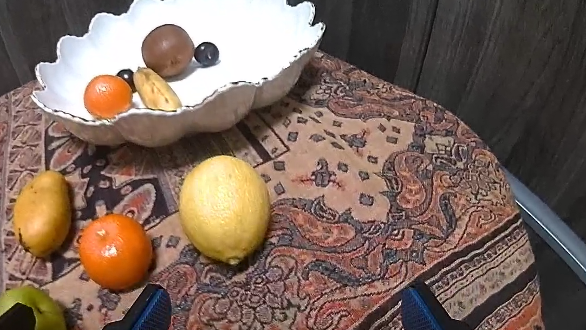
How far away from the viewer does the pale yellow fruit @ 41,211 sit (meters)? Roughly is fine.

0.18

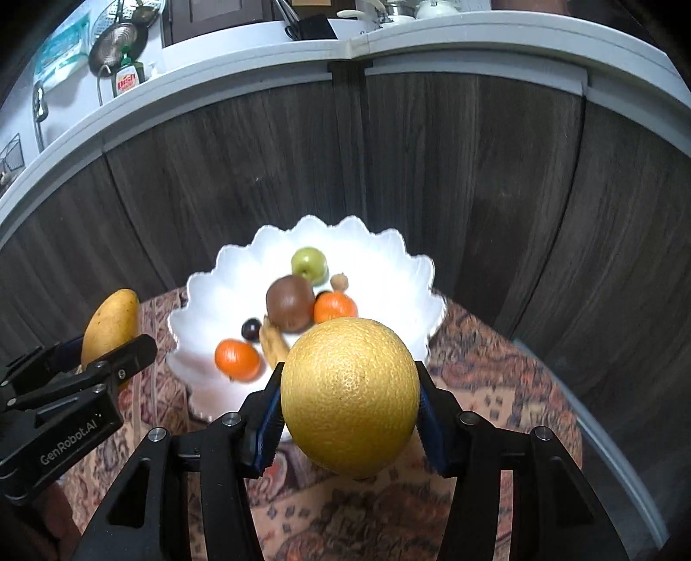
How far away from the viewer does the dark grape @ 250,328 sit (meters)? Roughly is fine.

0.28

